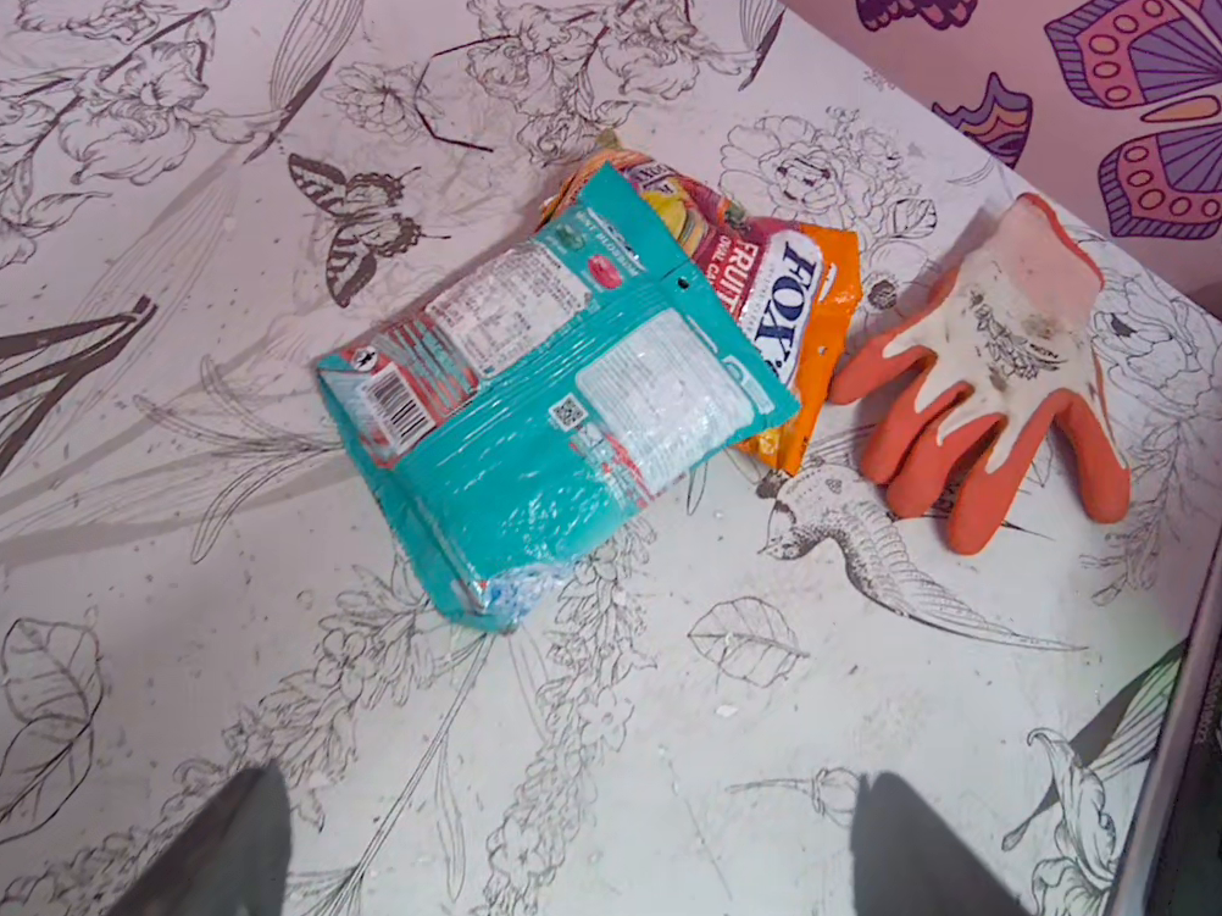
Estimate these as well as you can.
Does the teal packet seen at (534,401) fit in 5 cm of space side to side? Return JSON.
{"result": false}
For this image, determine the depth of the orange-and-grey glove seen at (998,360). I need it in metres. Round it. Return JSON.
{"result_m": 0.42}
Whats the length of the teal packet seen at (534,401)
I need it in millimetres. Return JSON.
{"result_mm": 167}
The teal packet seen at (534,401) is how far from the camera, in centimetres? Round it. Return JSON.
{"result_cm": 33}
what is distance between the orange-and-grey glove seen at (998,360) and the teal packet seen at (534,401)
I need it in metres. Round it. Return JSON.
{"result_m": 0.25}
